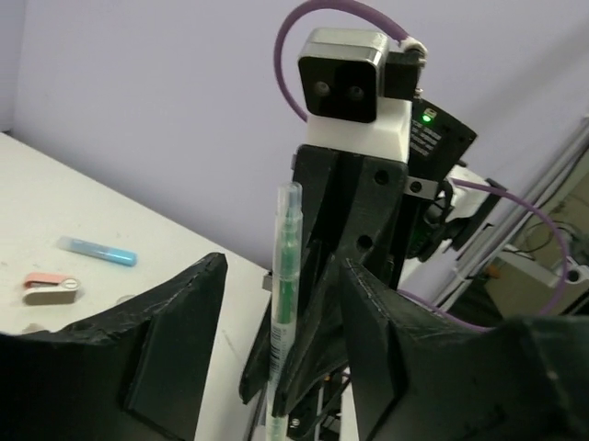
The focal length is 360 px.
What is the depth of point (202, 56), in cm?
66.4
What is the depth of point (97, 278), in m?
0.550
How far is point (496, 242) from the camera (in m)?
0.710
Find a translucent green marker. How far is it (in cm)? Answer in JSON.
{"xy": [289, 215], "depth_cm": 12.3}
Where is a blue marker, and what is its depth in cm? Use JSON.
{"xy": [111, 254], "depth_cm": 58.5}
